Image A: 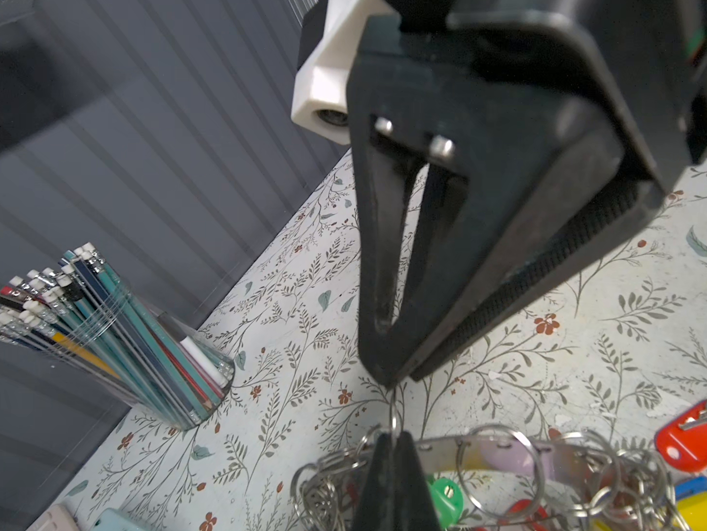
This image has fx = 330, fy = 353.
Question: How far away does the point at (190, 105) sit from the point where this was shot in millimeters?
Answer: Around 519 millimeters.

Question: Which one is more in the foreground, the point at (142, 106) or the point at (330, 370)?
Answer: Should be the point at (330, 370).

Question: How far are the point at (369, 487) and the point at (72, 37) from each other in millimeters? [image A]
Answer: It comes to 564 millimeters.

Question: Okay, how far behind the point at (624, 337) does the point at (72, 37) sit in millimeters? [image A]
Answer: 219 millimeters, approximately.

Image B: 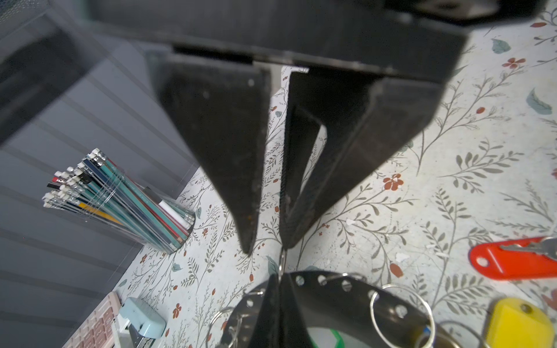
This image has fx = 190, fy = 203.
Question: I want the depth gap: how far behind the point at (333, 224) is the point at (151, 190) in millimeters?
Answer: Depth difference is 116 millimeters.

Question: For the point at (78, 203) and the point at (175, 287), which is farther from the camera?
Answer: It's the point at (175, 287).

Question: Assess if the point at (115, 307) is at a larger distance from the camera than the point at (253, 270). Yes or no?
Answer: yes

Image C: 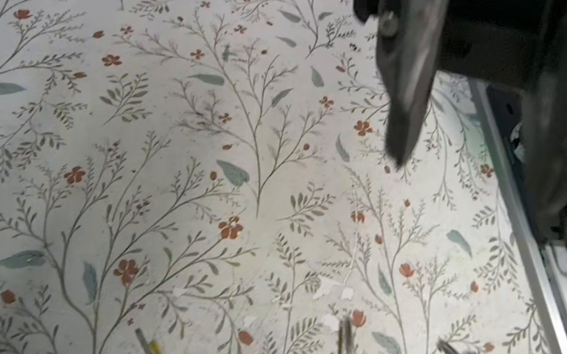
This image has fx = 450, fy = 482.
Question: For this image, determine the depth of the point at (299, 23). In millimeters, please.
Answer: That's 521 millimeters.

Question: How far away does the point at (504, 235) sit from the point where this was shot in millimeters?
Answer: Approximately 381 millimeters.

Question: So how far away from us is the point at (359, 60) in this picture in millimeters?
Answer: That's 496 millimeters.

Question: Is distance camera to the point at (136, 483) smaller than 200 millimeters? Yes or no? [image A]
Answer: no

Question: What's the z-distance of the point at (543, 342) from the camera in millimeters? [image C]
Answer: The camera is 330 millimeters from the point at (543, 342).

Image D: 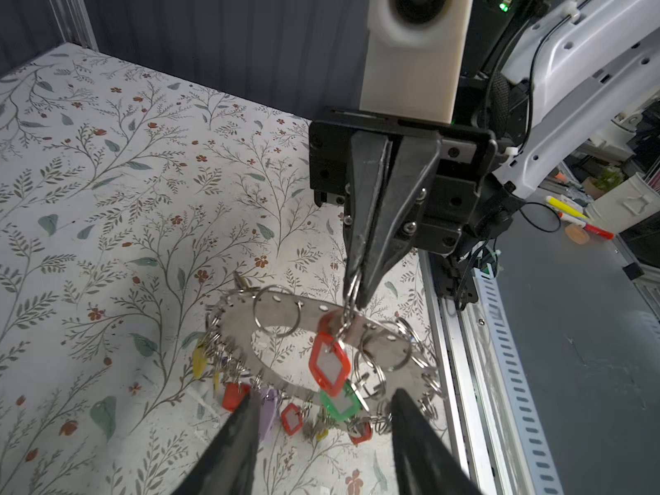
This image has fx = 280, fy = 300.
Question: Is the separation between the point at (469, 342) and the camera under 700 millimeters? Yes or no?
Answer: yes

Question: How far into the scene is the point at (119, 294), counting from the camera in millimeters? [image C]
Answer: 326 millimeters, roughly.

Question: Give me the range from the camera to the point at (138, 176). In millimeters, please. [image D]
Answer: 394 millimeters, roughly.

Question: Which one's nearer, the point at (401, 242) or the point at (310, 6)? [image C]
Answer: The point at (401, 242), it seems.

